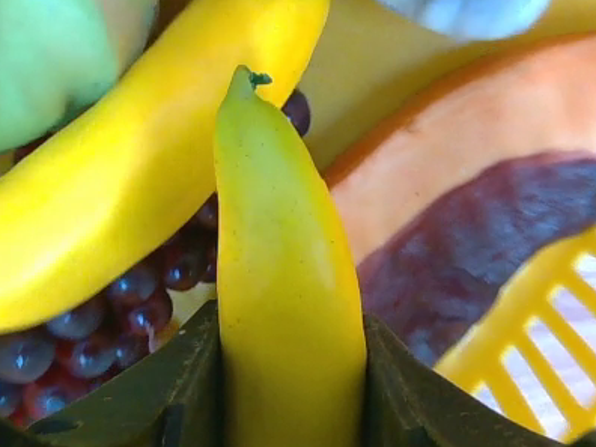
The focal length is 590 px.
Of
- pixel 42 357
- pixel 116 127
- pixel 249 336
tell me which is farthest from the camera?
pixel 42 357

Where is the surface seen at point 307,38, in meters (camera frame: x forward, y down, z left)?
(0.145, -0.045, -0.002)

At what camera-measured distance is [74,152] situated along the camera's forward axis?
0.130 meters

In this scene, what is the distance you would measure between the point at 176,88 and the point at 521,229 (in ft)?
0.387

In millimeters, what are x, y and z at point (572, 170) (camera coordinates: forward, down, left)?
(182, -16, -85)

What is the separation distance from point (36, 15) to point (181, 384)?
0.076m

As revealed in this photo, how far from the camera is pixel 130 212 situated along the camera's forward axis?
0.134 meters

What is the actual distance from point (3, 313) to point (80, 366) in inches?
1.57

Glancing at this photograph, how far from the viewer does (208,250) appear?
0.560 ft

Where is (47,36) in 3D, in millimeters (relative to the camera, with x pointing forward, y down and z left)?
(117, -37, 50)

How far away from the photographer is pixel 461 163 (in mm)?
177

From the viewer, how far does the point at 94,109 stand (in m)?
0.133

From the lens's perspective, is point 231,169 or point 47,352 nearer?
point 231,169

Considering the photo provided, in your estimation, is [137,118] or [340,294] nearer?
[340,294]

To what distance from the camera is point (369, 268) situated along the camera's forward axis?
0.186 m

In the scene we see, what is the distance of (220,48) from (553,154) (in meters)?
0.107

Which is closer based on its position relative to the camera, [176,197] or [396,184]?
[176,197]

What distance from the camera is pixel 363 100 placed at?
18.5 centimetres

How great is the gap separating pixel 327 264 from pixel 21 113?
0.074 metres

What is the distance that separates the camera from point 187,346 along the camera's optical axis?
0.109 m

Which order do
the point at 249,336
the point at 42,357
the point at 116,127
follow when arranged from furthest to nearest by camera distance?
the point at 42,357 > the point at 116,127 > the point at 249,336

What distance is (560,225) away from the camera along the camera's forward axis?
0.619ft

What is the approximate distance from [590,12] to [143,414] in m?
0.177
